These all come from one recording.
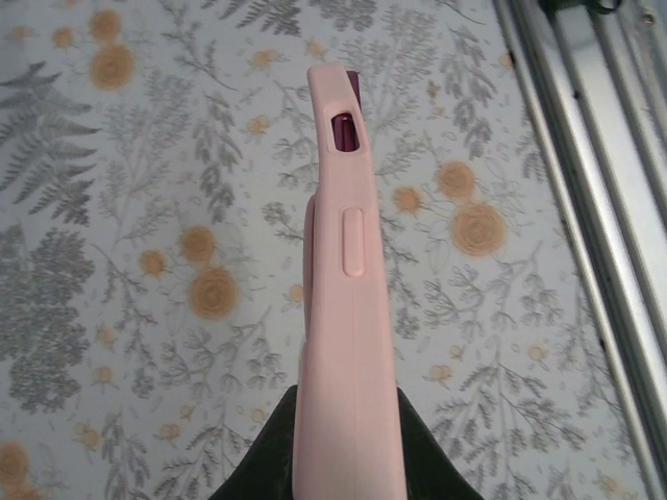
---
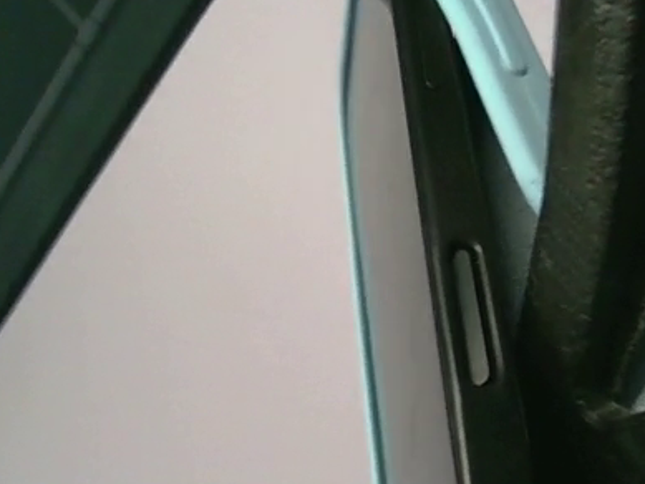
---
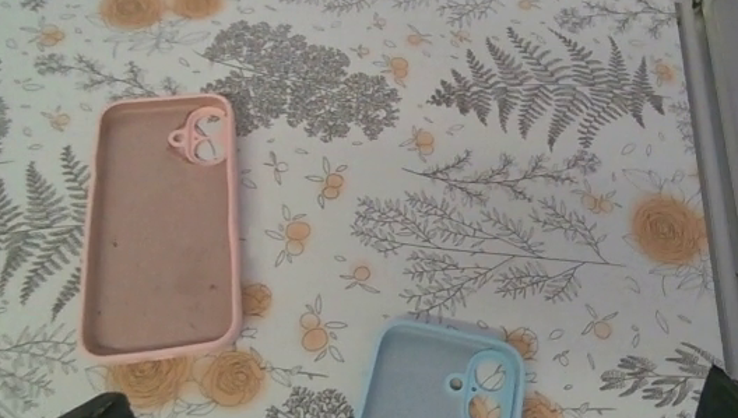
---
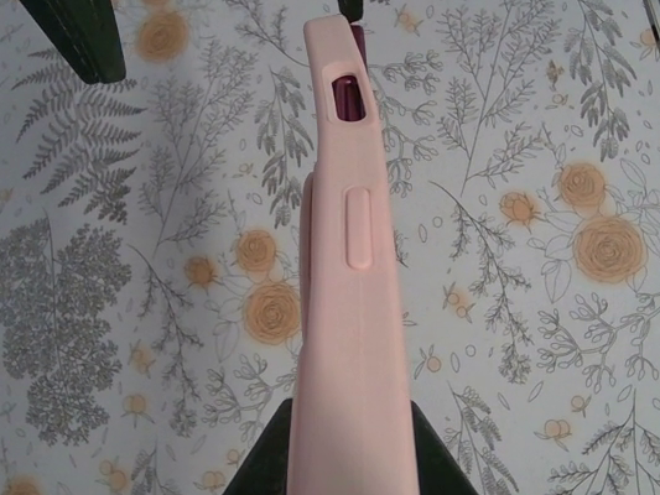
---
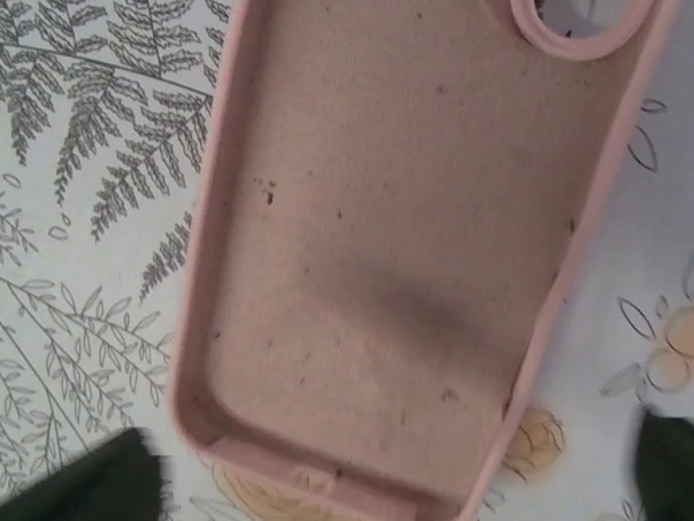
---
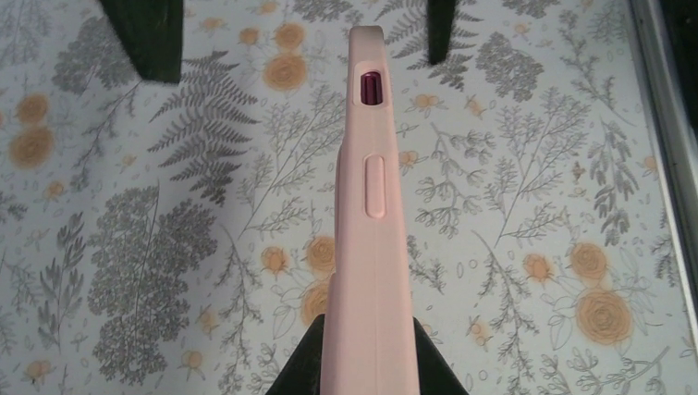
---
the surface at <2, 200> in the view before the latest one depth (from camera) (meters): 0.149
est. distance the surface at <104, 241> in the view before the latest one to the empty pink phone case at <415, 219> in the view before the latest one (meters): 0.076
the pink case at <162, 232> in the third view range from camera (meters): 0.331
